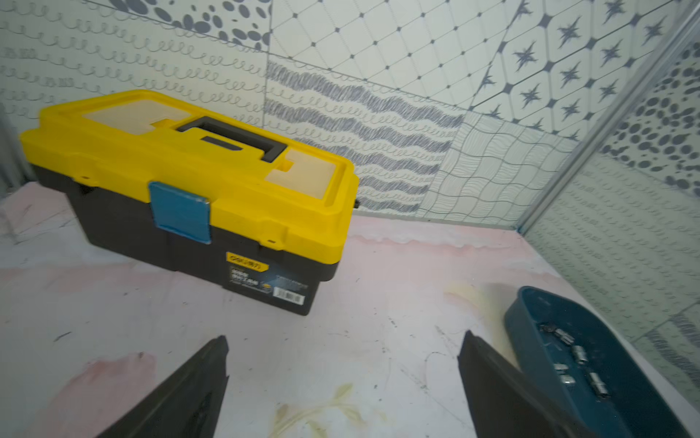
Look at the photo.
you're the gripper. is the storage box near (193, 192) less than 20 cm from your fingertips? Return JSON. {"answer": false}
